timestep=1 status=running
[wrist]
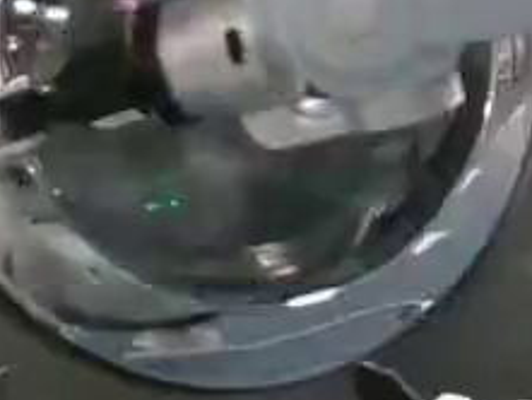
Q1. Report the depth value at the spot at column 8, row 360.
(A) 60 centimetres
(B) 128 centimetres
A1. A

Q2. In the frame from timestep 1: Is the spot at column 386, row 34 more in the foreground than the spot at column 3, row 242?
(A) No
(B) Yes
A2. B

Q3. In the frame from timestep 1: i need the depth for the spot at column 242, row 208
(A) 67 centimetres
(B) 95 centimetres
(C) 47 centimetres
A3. A

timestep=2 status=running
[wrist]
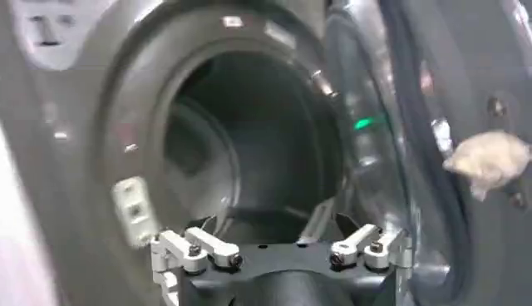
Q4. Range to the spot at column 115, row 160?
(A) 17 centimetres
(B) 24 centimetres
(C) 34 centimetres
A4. C

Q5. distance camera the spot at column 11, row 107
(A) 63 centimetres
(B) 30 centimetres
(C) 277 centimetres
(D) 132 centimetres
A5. B

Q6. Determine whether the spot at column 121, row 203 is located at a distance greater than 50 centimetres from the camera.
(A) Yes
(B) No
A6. B

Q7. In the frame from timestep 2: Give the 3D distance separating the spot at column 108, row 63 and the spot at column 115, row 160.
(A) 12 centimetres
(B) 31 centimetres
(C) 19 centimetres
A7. A

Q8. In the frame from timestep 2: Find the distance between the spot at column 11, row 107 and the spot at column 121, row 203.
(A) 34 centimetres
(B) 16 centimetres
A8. B

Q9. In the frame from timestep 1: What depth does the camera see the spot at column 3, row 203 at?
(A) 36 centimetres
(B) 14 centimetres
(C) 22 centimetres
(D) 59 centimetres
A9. D

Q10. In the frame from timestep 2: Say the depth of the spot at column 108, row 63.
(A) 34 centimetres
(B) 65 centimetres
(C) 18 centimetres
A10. A

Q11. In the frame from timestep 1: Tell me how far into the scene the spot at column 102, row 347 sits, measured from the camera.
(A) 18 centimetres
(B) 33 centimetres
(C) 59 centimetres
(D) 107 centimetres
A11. C

